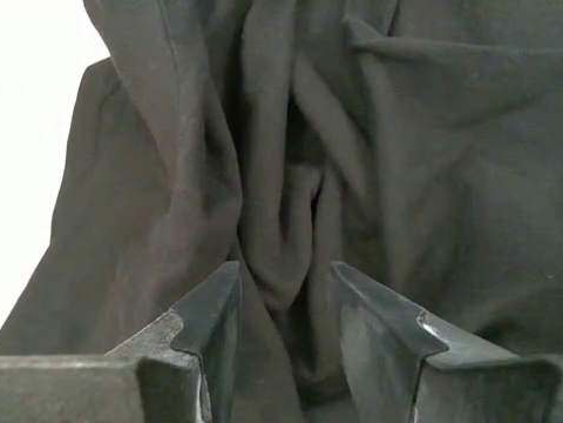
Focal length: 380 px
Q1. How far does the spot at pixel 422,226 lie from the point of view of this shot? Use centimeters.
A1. The spot at pixel 422,226 sits about 15.9cm away.

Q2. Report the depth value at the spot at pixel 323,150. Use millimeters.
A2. I'd say 172mm.

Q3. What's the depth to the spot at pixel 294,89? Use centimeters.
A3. About 17.0cm from the camera.

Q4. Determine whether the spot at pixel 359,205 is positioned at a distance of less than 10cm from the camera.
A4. No

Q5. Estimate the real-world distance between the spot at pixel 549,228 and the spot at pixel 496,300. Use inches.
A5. Just about 1.3in.

